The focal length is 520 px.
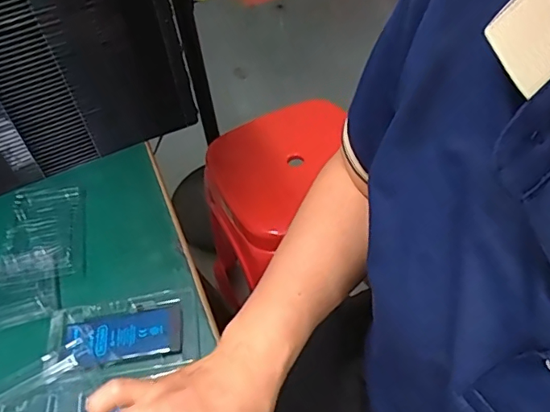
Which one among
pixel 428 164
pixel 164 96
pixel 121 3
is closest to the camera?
pixel 428 164

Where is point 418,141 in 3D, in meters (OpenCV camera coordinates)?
(0.075, -0.034, 0.270)

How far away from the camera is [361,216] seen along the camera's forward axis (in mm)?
418

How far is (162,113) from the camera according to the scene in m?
0.602

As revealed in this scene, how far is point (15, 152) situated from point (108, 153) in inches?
3.88

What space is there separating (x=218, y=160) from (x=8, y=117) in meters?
0.427

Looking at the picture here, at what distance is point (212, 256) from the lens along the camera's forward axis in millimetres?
1400

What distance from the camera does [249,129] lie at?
0.962 m

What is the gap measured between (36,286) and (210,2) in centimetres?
195.7

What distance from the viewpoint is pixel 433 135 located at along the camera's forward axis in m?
0.262

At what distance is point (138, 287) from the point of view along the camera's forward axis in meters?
0.474

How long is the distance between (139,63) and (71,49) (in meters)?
0.072

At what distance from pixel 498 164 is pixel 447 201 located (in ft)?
0.229

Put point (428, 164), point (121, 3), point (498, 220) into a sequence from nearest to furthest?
point (498, 220) < point (428, 164) < point (121, 3)

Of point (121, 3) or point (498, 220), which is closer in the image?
point (498, 220)

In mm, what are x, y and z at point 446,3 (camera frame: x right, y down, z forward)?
(81, -96, 246)

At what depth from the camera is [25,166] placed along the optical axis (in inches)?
22.74

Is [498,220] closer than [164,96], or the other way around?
[498,220]

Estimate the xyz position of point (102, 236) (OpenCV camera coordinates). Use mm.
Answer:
(-175, 32, 520)

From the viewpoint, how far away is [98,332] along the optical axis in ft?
1.432

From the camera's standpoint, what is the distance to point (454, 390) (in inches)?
10.30

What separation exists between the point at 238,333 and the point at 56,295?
201 mm

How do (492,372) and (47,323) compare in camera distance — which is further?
(47,323)
